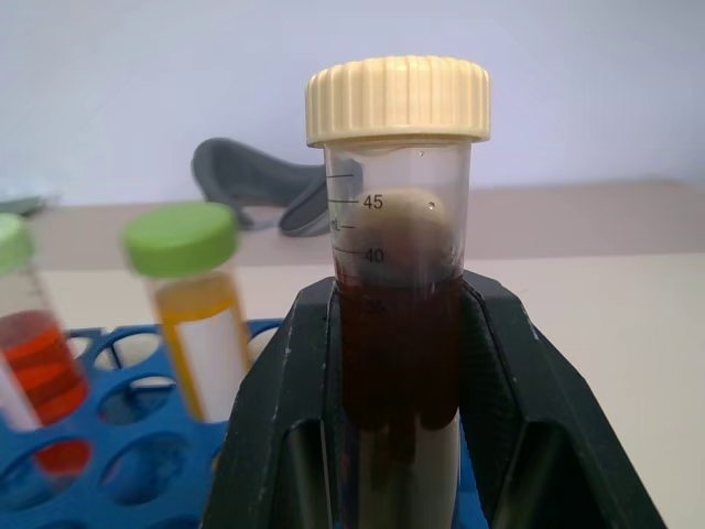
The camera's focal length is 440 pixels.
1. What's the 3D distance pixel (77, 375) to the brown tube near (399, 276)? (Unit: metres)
0.156 metres.
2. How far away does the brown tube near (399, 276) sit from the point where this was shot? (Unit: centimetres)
7.2 centimetres.
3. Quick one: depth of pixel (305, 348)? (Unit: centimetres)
6.7 centimetres.
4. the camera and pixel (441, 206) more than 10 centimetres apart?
Nope.
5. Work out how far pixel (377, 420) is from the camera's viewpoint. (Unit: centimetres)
8.0 centimetres.
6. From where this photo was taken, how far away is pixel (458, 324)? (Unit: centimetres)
8.0 centimetres.
